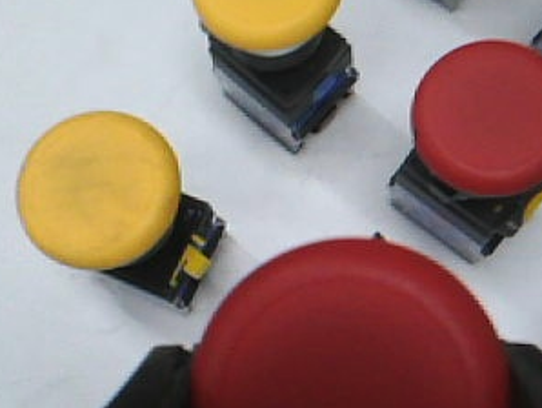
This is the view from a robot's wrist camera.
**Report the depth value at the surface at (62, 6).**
roughly 31.1cm

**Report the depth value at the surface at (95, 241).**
roughly 20.8cm

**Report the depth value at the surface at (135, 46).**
roughly 30.5cm

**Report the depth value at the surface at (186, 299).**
roughly 26.0cm

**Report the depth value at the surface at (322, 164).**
roughly 28.7cm

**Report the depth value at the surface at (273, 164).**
roughly 28.9cm

